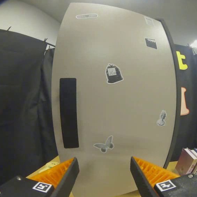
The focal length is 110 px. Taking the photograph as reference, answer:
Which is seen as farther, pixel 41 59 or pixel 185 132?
pixel 41 59

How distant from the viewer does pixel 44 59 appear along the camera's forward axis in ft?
3.730

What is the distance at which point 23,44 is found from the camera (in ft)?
2.794

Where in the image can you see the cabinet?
(113,99)

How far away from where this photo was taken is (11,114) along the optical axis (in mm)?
747

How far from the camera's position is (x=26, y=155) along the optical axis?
0.762m

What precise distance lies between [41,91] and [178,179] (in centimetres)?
120.8

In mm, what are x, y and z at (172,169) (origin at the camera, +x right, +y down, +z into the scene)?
(490, 520, 492)

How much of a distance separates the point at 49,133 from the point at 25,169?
511mm

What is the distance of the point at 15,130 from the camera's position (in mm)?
751

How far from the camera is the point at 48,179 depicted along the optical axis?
0.253ft

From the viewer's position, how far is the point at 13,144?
690 mm

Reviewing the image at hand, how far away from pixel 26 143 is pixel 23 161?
20.2cm

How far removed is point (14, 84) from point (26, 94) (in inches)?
6.68

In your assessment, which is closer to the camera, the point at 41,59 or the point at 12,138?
the point at 12,138

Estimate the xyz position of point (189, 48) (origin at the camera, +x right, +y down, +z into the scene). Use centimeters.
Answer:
(110.6, -78.1, 94.4)

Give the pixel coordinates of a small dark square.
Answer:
[151,43]

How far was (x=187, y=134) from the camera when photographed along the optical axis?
2.659 feet

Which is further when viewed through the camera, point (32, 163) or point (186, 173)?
point (32, 163)
